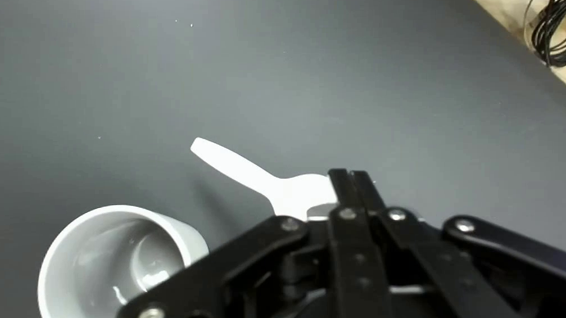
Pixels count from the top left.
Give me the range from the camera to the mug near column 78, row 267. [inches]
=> 10.4 in
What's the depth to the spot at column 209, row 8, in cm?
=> 39.2 cm
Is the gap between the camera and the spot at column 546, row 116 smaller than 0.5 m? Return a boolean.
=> true
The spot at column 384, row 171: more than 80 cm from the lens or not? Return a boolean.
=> false
